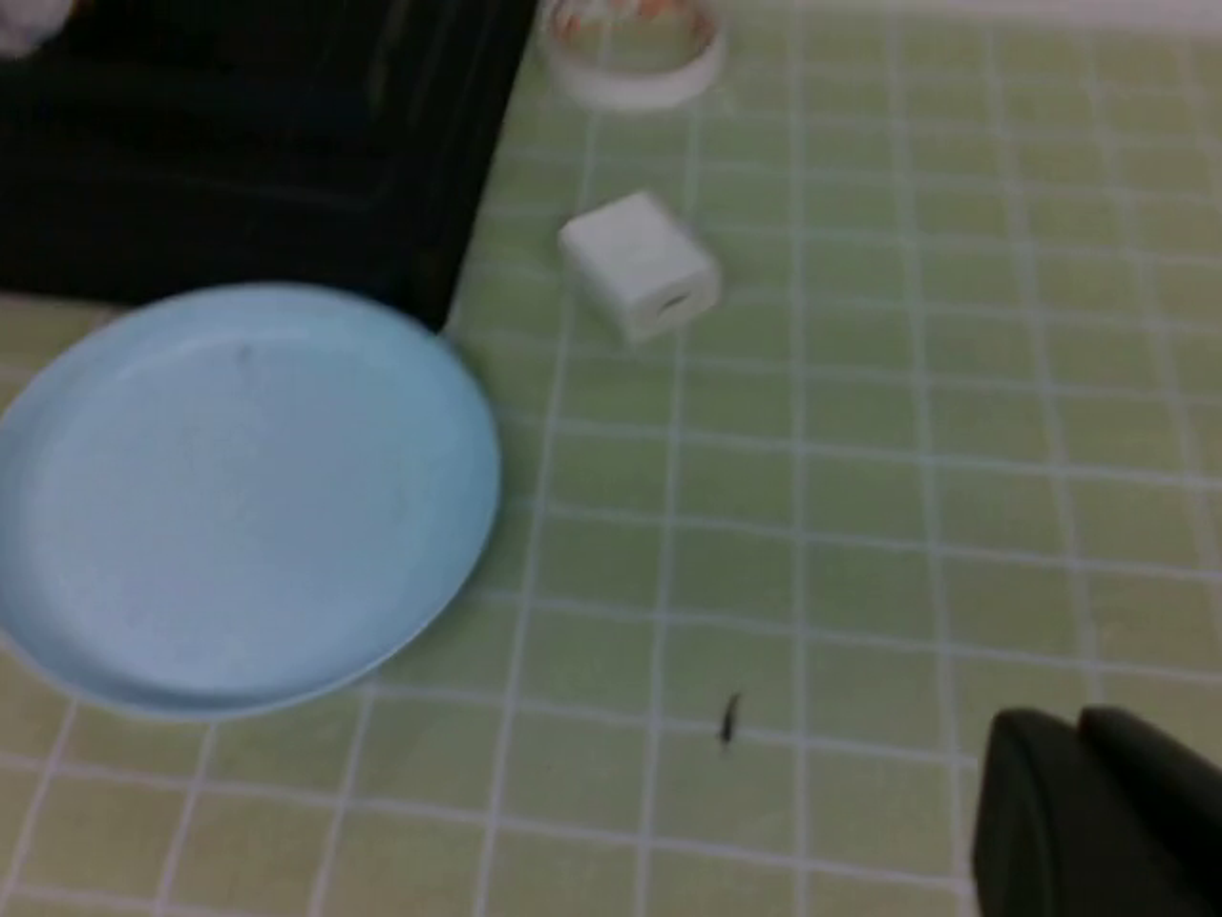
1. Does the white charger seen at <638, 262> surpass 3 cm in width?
Yep
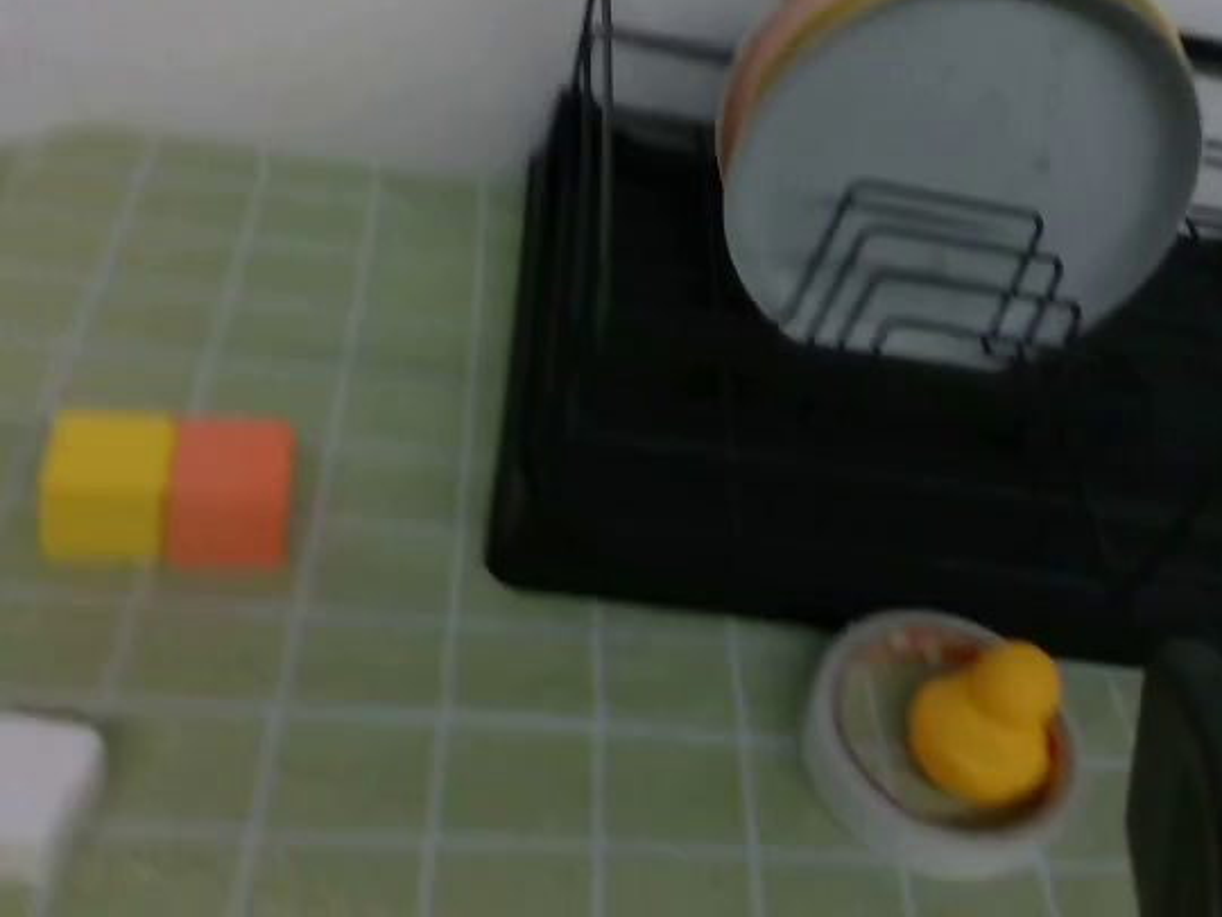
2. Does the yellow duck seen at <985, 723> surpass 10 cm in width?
Nope
